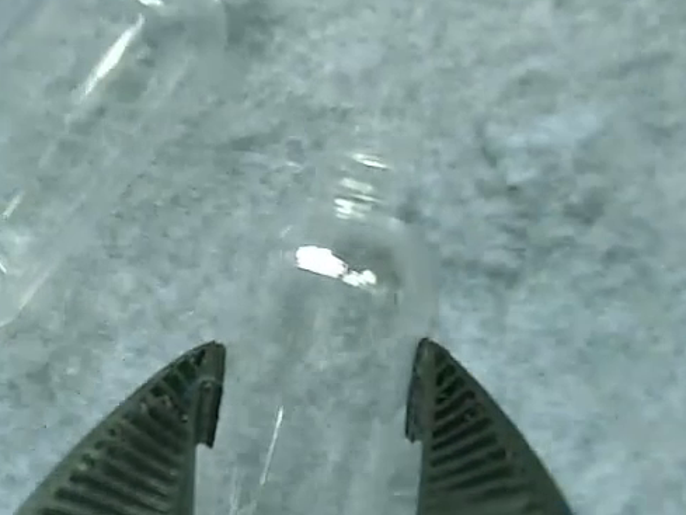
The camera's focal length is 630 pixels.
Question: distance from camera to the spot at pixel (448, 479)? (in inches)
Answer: 3.8

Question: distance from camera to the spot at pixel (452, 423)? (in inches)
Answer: 4.2

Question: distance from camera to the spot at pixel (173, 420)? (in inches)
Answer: 4.1

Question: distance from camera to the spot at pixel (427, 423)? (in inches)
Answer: 4.2

